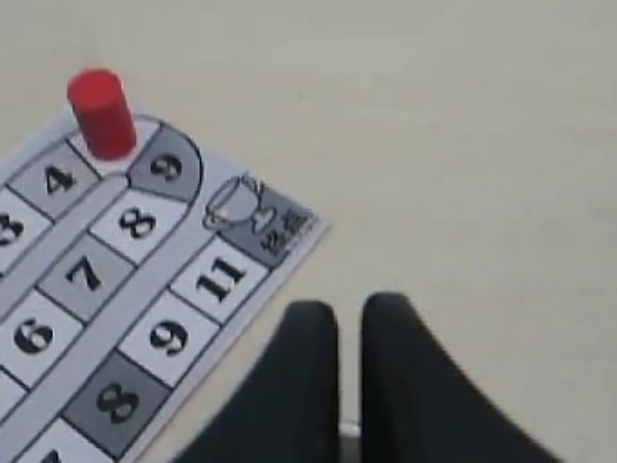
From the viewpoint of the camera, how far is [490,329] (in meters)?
0.524

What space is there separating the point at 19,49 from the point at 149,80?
0.342 ft

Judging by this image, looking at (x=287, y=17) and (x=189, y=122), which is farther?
(x=287, y=17)

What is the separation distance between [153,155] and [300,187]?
10.3 cm

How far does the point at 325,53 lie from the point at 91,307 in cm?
24.4

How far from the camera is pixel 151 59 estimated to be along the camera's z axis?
0.642m

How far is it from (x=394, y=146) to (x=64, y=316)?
0.773 ft

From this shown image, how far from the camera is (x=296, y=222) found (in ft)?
1.859

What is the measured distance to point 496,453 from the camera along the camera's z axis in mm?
82

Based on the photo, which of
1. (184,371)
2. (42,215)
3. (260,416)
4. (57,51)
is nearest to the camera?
(260,416)

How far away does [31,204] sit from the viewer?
581 millimetres

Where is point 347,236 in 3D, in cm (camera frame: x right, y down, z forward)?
(2.4, 0.3, 56.0)

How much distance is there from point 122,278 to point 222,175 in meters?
0.094

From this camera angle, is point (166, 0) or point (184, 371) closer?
point (184, 371)

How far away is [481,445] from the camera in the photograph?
0.271ft

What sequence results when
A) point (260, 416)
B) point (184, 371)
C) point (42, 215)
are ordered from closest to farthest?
point (260, 416) → point (184, 371) → point (42, 215)

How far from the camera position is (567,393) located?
50.4 centimetres

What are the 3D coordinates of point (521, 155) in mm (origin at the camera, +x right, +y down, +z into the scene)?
(141, -50, 587)

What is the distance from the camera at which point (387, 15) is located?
2.153 feet

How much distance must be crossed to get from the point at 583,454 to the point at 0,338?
0.333 metres

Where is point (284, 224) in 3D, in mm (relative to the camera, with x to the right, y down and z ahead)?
(-15, -5, 566)

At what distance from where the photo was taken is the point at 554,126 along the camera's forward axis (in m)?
0.598

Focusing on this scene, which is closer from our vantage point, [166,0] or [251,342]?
[251,342]
